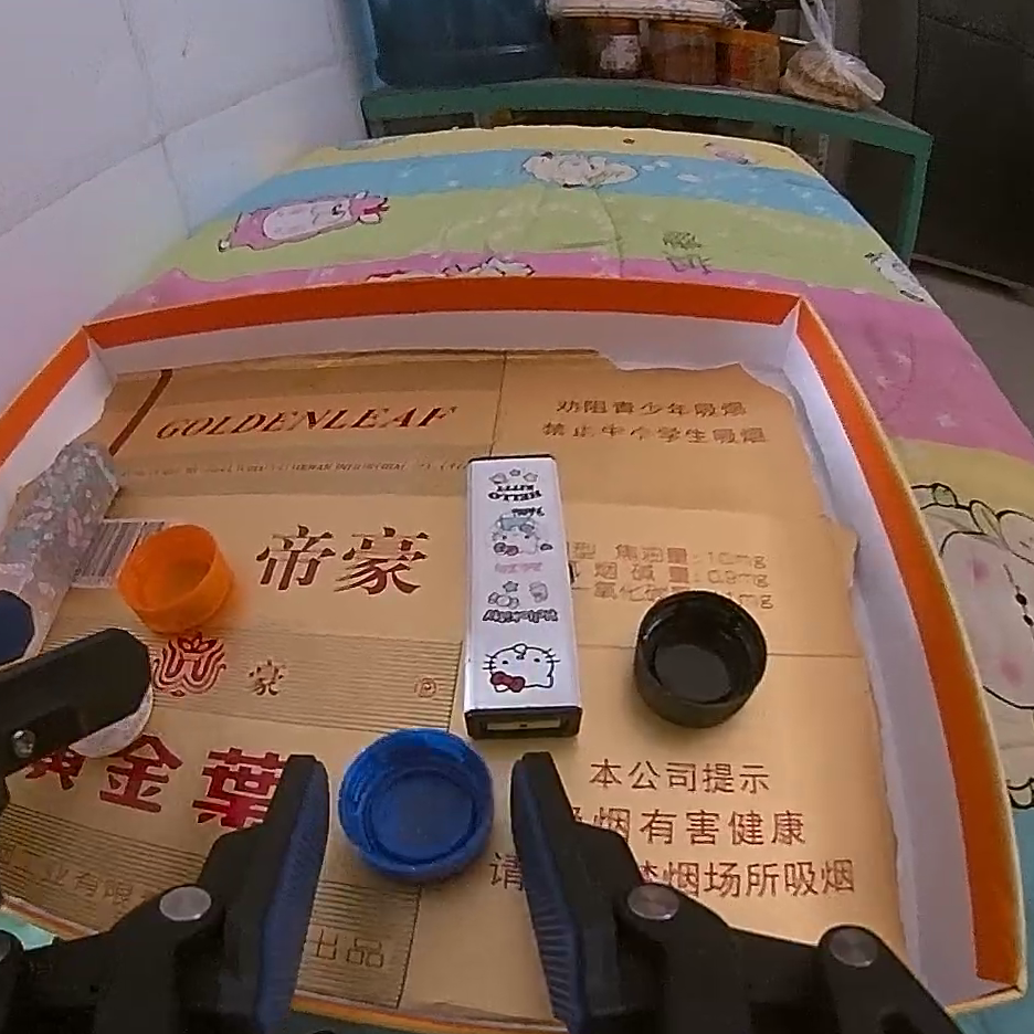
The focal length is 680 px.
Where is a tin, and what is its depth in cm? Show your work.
Pixel: (521, 600)
Opposite edges: (468, 597), (571, 595)
Size in the image = √((571 - 468)² + (597 - 595)²) = 103 px
Physical size ≈ 2.4 cm
Depth = focal length × physical size / size in the image = 680 × 2.4 / 103 = 15.8 cm
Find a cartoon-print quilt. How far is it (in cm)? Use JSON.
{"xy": [653, 202], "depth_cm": 36.3}
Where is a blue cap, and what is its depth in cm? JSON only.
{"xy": [415, 816], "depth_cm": 13.2}
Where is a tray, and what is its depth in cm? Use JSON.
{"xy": [942, 710], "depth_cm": 11.2}
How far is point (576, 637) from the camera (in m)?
0.160
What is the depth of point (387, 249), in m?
0.341
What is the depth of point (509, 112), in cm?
76.8
